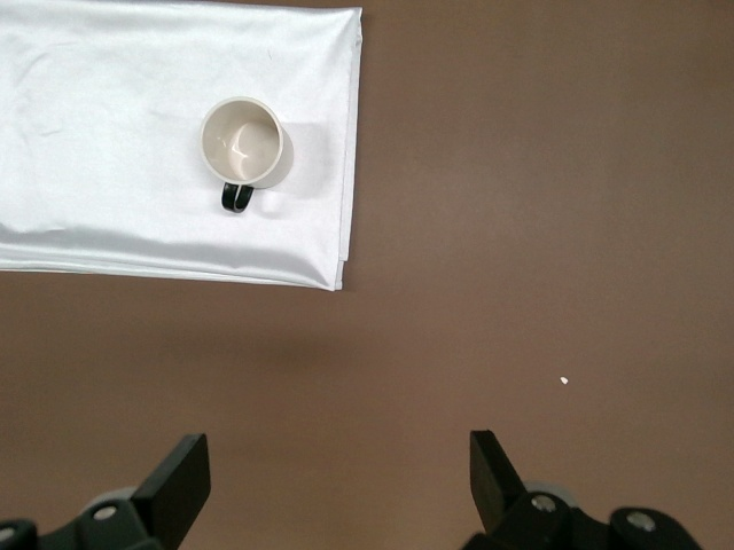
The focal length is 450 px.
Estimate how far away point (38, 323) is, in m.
0.596
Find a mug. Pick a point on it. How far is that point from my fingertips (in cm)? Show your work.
Where the fingertips would meet: pixel (340, 438), depth ≈ 16.4 cm
Mug: pixel (243, 136), depth ≈ 56.7 cm
Forward = object depth - fingertip depth = 56.7 - 16.4 = 40.3 cm
Right of the fingertips ≈ -15.1 cm
Down from the fingertips ≈ -23.9 cm
Straight-line distance = sqrt(forward^2 + right^2 + down^2) = sqrt(40.3^2 + (-15.1)^2 + (-23.9)^2) = 49.2 cm
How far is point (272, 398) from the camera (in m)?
0.593
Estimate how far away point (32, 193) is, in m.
0.577
